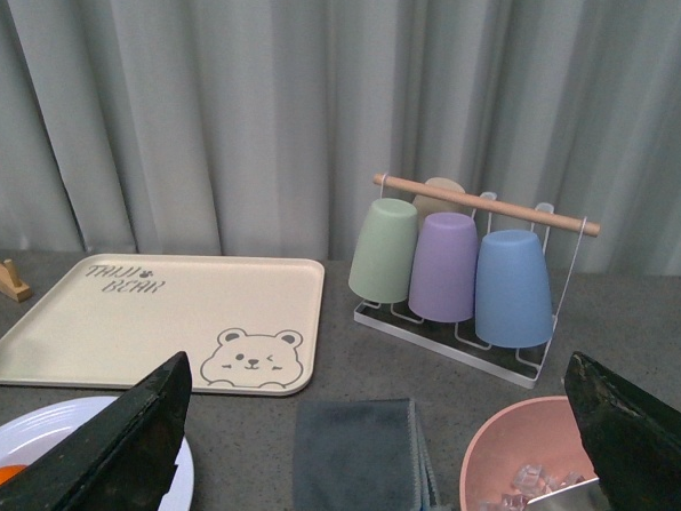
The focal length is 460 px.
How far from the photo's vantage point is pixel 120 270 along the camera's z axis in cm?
69.9

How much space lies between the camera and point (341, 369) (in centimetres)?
52.3

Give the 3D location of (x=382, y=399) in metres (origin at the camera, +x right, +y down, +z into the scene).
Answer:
(0.044, 0.153, 0.480)

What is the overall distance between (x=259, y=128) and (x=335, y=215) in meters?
0.182

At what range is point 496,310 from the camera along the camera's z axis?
0.463m

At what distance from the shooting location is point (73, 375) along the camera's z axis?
1.667 ft

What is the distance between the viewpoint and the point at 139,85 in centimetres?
59.8

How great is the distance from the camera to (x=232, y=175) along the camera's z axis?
0.682 meters

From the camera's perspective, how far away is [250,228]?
2.359ft

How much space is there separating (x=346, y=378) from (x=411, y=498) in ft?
0.519

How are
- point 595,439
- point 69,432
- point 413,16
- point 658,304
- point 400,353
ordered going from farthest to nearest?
point 658,304, point 413,16, point 400,353, point 69,432, point 595,439

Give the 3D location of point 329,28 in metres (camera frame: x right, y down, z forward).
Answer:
(-0.014, -0.297, 0.596)

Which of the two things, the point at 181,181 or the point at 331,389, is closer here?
the point at 331,389

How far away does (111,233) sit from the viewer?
73.3 centimetres

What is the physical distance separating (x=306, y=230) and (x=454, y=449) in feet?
1.319

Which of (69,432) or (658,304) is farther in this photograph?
(658,304)

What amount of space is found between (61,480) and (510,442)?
0.366m

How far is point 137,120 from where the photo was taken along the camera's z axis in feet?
2.039

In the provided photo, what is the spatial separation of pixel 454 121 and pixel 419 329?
0.301 m

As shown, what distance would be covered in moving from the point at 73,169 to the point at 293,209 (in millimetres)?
329

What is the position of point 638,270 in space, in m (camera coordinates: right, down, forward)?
(0.486, 0.024, 0.746)

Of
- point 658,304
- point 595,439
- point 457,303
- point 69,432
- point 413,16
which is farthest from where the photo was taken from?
point 658,304

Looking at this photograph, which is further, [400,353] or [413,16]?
[413,16]
